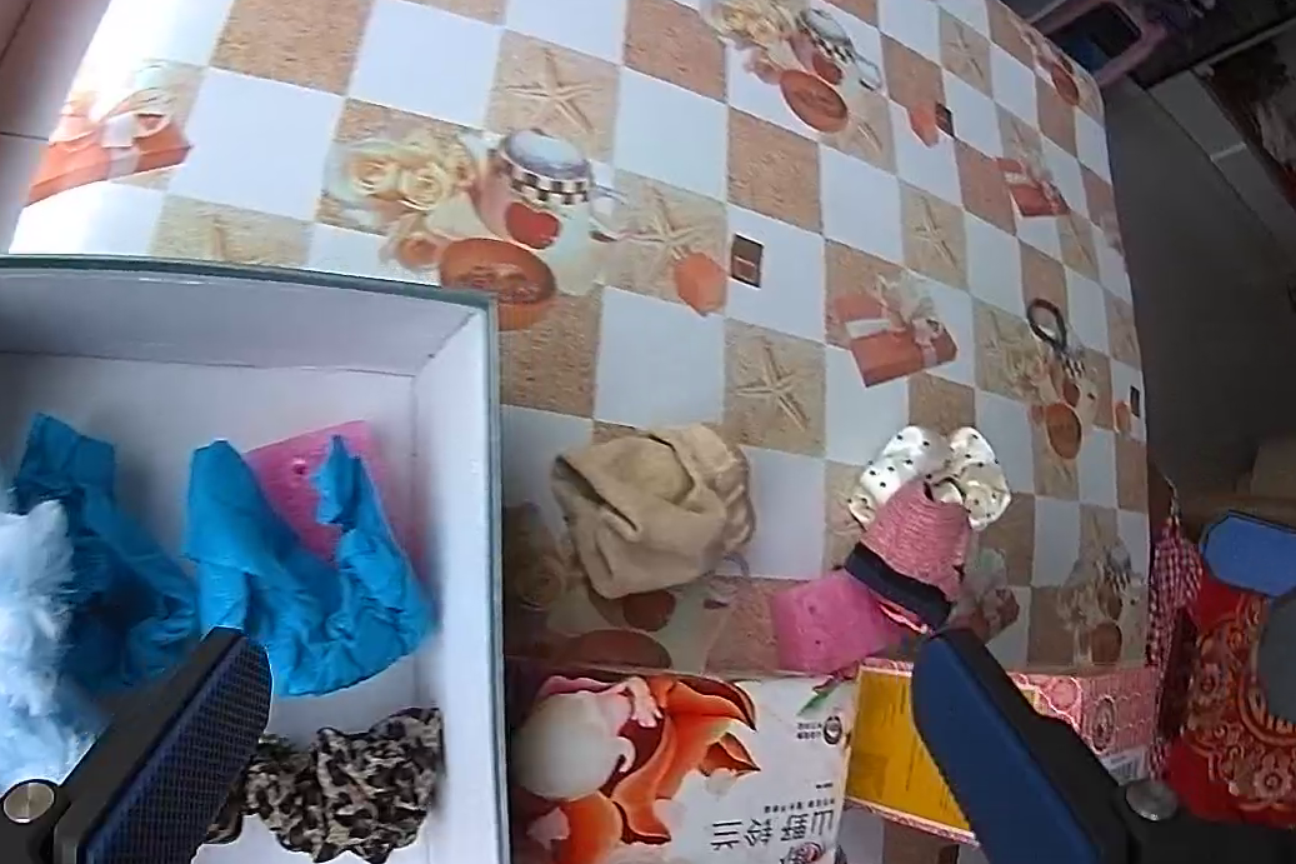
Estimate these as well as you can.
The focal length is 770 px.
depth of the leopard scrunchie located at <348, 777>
210 mm
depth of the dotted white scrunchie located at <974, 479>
362 mm
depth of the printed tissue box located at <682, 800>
247 mm
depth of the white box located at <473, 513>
220 mm
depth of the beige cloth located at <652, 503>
281 mm
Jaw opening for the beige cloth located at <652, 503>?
75 mm
